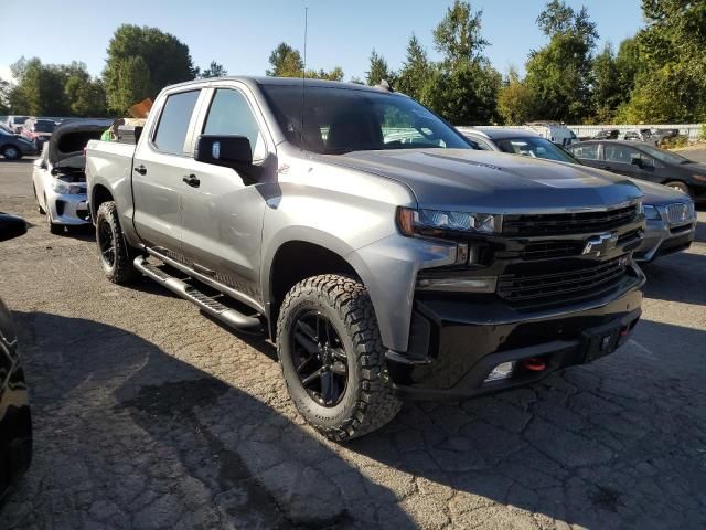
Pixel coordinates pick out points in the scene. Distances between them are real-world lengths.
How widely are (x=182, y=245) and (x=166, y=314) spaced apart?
1059 mm

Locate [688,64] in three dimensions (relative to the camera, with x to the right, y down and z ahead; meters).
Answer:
(18.64, -11.11, 32.06)

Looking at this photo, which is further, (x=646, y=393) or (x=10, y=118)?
(x=10, y=118)

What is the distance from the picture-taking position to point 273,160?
3.26m

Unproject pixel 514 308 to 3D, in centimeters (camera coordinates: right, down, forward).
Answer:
(70, 19, 251)

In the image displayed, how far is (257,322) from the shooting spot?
3.53m

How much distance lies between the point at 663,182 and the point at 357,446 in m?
10.6

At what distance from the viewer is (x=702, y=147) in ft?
100

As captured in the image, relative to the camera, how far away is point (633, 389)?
12.2 ft

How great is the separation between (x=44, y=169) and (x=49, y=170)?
0.34 m

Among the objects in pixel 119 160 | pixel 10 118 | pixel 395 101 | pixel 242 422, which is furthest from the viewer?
pixel 10 118

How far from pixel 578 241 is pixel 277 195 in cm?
156

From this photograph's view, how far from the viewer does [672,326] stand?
197 inches

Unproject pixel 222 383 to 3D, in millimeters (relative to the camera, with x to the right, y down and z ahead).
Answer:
(-831, 754, 3674)

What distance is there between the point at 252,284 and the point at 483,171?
1.52 metres

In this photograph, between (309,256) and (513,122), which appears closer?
(309,256)

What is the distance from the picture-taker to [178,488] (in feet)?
8.57

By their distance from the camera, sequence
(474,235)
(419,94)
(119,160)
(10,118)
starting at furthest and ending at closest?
(419,94), (10,118), (119,160), (474,235)

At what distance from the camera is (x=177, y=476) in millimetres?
2703

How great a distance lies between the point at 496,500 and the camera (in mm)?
2602

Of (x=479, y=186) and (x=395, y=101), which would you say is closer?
(x=479, y=186)

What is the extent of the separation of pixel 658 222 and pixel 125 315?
5426 millimetres

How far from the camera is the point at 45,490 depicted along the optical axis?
2576 mm
